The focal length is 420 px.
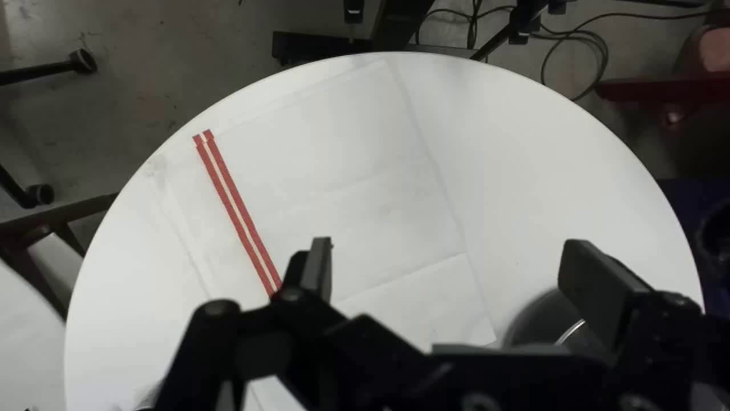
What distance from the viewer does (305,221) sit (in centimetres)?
55.2

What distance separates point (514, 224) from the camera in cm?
56.6

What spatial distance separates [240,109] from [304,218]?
15.9 centimetres

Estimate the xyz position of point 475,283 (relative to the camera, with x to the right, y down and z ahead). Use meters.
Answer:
(0.151, 0.107, 0.576)

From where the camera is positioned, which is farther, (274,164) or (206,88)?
(206,88)

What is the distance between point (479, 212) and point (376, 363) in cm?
50.1

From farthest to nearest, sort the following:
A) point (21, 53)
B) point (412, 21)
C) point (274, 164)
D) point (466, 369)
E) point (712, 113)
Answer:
point (712, 113)
point (21, 53)
point (412, 21)
point (274, 164)
point (466, 369)

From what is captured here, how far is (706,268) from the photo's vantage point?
81.4 cm

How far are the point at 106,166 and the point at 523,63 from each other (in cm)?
131.7

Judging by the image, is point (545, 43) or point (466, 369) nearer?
point (466, 369)

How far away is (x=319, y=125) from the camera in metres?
0.532

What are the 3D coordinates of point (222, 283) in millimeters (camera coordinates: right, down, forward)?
(-193, 105, 563)

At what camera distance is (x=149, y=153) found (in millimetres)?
1230

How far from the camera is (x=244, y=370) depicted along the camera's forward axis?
4.10 inches

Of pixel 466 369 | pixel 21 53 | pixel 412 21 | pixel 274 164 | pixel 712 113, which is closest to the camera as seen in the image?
pixel 466 369

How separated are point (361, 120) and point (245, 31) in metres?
0.855

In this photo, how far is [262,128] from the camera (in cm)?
52.7

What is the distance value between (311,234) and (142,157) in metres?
0.911

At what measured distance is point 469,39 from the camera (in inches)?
49.68

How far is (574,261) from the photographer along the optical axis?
15.2 cm

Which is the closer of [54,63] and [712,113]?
[54,63]

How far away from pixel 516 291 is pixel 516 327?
5.2 centimetres

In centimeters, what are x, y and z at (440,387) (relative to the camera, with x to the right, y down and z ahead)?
(1.3, 3.3, 7.6)
